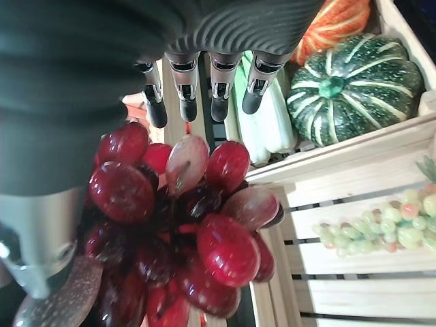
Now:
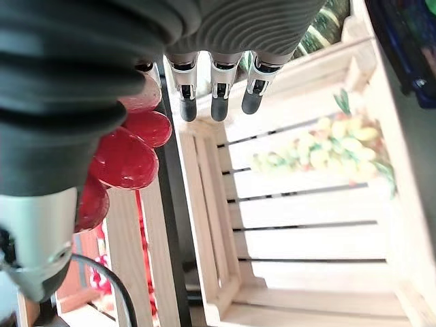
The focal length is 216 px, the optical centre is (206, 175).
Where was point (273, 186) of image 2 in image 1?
[350, 264]
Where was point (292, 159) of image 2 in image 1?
[374, 234]
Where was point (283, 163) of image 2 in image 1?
[362, 239]
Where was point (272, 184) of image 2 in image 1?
[349, 262]
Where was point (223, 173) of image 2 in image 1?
[285, 242]
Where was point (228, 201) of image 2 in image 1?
[293, 276]
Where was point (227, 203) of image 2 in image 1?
[292, 279]
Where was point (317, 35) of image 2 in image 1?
[389, 108]
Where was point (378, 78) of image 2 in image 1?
out of view
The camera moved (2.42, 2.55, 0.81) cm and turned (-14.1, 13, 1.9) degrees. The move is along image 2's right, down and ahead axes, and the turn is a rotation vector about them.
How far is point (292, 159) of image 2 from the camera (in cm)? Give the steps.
Same point in image 1: (374, 234)
Lens distortion: small
Without the rotation = (374, 234) rotated by (14.1, -13, -1.9) degrees = (303, 171)
Disparity in y = 171 − 159 = 12 px
Pixels from centre = 171 − 175 = -4 px
Depth = (focal length × move down − pixels from centre × move ahead) / disparity = (216 × 2.55 − (-4) × 0.81) / 12 = (550.8 − (-3.24)) / 12 = 554.04 / 12 = 46.2 cm
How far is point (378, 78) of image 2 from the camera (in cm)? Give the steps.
Same point in image 1: out of view, so can't triangulate
Estimated depth ≈ 32.3 cm
